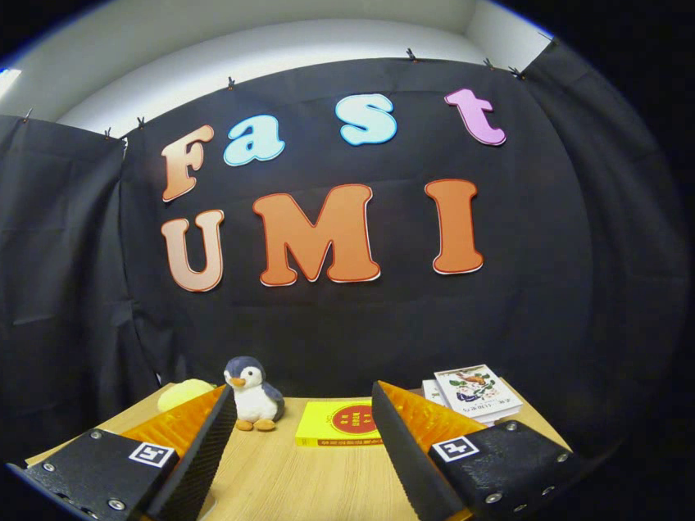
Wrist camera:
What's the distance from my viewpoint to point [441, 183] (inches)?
Somewhere near 27.5 in.

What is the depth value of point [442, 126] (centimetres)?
It's about 68.9 cm away.

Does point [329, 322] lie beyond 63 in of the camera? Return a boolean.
False

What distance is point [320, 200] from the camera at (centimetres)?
Close to 75.7 cm.

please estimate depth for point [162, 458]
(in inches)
Roughly 1.8 in.

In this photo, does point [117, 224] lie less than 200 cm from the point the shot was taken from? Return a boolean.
True

